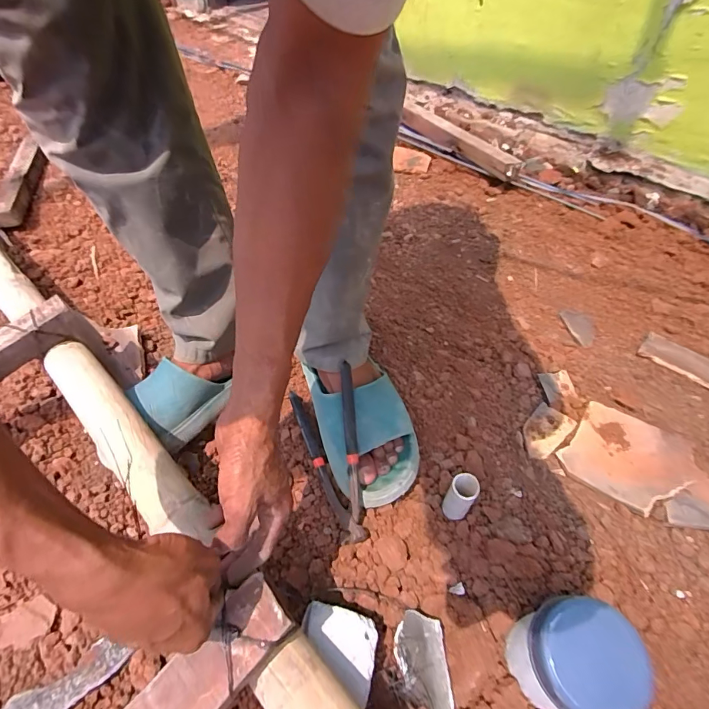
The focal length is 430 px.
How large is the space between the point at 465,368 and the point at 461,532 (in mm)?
265

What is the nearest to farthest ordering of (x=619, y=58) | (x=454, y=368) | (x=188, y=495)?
(x=188, y=495)
(x=454, y=368)
(x=619, y=58)

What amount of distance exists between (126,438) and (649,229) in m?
1.098

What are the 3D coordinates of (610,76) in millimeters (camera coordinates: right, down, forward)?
(608, -660, 1011)

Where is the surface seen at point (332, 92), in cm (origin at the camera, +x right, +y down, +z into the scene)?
(-1.3, -16.1, 26.1)

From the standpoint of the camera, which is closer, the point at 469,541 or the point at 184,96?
the point at 184,96

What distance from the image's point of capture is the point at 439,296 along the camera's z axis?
81.6cm

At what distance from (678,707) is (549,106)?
4.109 feet

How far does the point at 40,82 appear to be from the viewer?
363mm

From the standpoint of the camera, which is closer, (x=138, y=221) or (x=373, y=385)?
(x=138, y=221)

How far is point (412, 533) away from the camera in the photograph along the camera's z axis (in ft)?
1.749

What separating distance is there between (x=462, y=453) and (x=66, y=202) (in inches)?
40.23

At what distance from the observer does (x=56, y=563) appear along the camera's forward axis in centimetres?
23.0

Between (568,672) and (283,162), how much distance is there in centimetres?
45.8

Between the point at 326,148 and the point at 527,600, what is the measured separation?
52.7 centimetres

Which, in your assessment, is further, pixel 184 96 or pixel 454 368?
pixel 454 368

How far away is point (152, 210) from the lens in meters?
0.467

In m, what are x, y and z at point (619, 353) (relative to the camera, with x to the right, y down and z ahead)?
(0.453, -0.001, 0.732)

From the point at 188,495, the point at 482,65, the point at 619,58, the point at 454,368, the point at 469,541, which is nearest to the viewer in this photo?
the point at 188,495

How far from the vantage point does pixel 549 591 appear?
508mm

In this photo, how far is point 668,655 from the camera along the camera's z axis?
0.472 metres

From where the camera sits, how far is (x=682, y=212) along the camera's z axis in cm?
100.3

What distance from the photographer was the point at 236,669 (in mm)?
333
